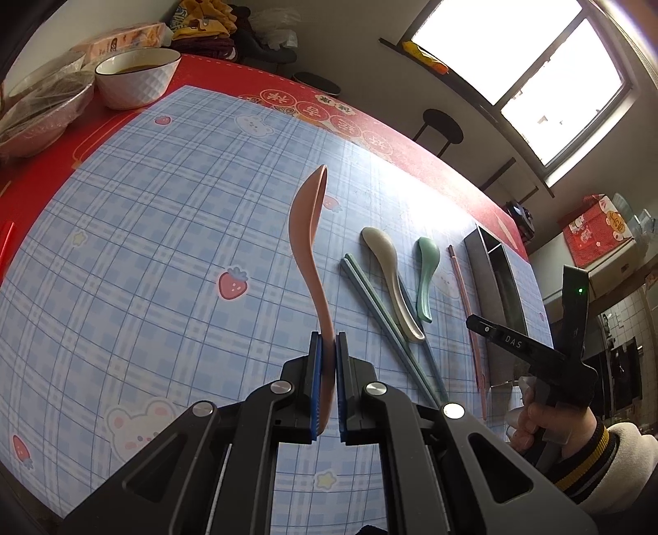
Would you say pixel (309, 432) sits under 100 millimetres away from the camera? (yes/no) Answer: yes
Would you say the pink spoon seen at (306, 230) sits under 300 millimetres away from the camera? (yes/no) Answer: yes
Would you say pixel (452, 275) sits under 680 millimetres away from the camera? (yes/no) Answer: yes
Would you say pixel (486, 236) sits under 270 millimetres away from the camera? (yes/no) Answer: no
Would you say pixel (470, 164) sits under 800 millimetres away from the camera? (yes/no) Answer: no
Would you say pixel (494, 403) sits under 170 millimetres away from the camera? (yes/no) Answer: no
